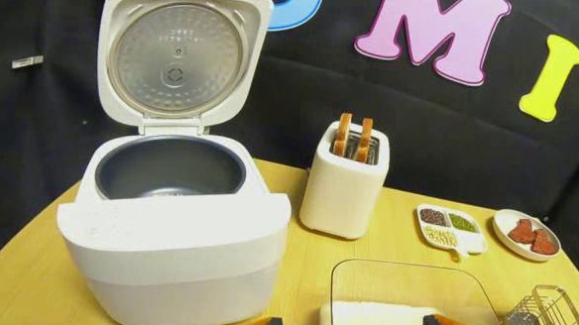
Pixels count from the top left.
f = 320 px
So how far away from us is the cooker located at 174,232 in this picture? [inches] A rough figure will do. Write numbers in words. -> ten inches
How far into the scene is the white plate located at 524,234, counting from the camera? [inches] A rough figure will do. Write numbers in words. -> twenty-four inches
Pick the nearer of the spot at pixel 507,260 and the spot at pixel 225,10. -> the spot at pixel 225,10
